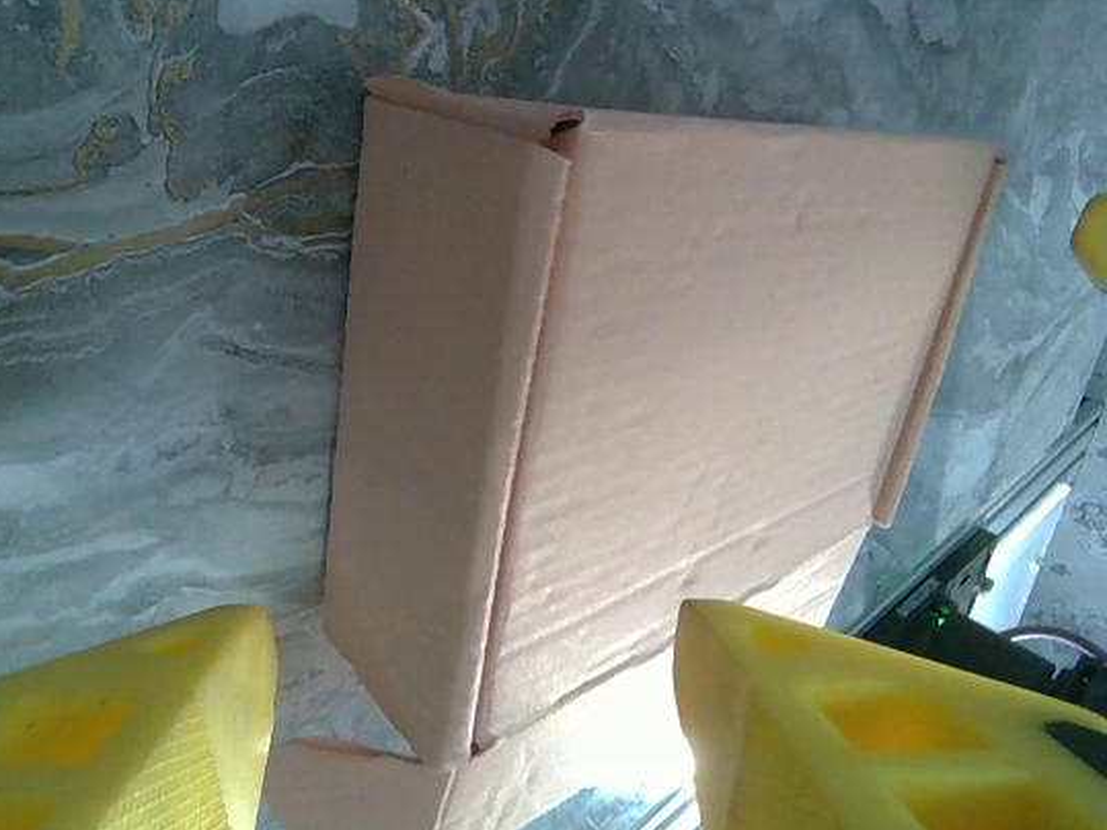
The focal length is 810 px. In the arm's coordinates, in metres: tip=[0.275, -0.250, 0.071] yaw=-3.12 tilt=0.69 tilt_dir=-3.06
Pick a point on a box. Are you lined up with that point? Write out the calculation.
Box: pixel (656, 405)
Spot straight below the gripper: (252, 450)
Gap right in the image ≈ 0.049 m
Gap up in the image ≈ 0.009 m
Image right, in the arm's axes = (cos(yaw), sin(yaw)) = (cos(-3.12), sin(-3.12)) = (-1.000, -0.022)
Image up, in the arm's axes = (-sin(yaw), cos(yaw)) = (0.022, -1.000)
Move = gap right × image right + gap up × image up = 0.049 × (-1.000, -0.022) + 0.009 × (0.022, -1.000) = (-0.049, -0.010) m
New position = tip + move = (0.275, -0.250) + (-0.049, -0.010) = (0.226, -0.260) m
Distance to move = √((-0.049)² + (-0.010)²) = 0.050 m
Lined up (within 0.02 m)? 0.050 ≥ 0.02, so no
